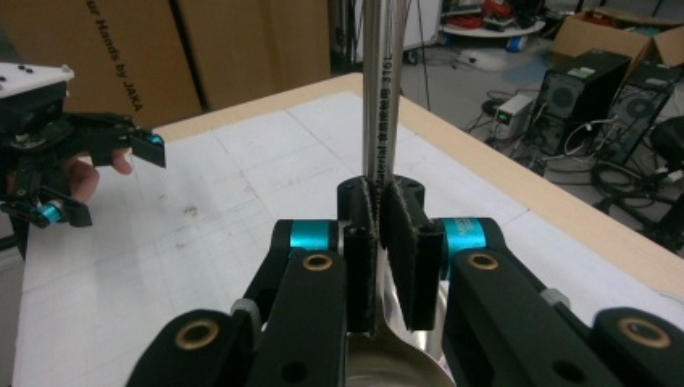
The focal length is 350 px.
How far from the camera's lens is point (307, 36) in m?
2.02

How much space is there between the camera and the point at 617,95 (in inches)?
52.75

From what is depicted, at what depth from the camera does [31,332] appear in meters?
0.31

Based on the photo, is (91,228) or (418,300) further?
(91,228)

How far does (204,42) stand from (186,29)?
0.10m

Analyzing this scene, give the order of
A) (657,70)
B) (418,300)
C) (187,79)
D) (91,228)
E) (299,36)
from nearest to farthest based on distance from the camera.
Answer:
1. (418,300)
2. (91,228)
3. (657,70)
4. (187,79)
5. (299,36)

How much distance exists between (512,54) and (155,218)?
8.954 feet

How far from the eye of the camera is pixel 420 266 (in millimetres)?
78

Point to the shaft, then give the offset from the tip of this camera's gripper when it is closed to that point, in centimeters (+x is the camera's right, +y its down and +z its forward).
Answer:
[379,97], offset (0.1, -3.2, -2.0)

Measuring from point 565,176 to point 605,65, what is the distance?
1.532ft

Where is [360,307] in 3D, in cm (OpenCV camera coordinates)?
(0.4, 2.7, 8.3)

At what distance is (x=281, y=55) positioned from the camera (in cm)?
200.4

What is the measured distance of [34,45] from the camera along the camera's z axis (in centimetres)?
148.6

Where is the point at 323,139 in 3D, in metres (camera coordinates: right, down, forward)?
(-0.027, -0.081, 0.533)

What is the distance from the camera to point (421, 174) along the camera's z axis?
453 millimetres

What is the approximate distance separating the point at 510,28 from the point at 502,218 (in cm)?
262.4

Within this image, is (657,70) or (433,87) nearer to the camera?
(657,70)

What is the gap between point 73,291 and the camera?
1.119ft
